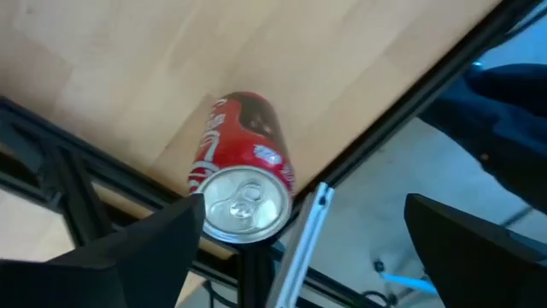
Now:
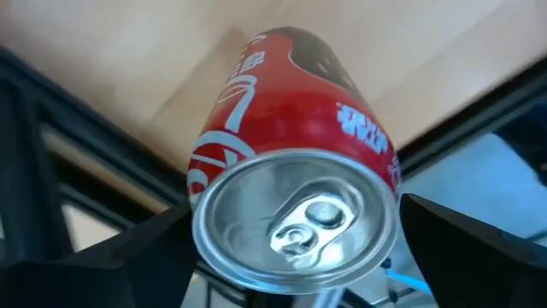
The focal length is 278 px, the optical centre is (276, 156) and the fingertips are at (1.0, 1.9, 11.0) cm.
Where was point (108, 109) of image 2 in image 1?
[126, 157]
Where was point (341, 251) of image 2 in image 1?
[265, 216]
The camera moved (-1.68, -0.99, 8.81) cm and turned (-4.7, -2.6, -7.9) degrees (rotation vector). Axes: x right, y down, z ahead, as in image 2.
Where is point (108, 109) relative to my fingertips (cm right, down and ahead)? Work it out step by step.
In image 1: (126, 157)
Lens distortion: small
Without the rotation = (126, 157) rotated by (4.7, 2.6, 7.9) degrees = (144, 115)
Disparity in x = 144 - 108 = 36 px
Pixels from centre = 144 - 276 = -132 px
Depth = (focal length * move right - pixels from centre * move ahead) / disparity = (278 * (-1.68) - (-132) * 8.81) / 36 = (-467.04 - (-1162.92)) / 36 = 695.88 / 36 = 19.3 cm
Right of the camera = (x - centre x) * depth / focal length = (108 - 276) * 19.3 / 278 = -11.7 cm
Down from the camera = (y - centre y) * depth / focal length = (109 - 156) * 19.3 / 278 = -3.3 cm
Offset = (right, down, depth) - fingertips = (-11.7, -3.3, 19.3) - (1.0, 1.9, 11.0) = (-12.7, -5.2, 8.3) cm
Would the fingertips close on that exact spot? no
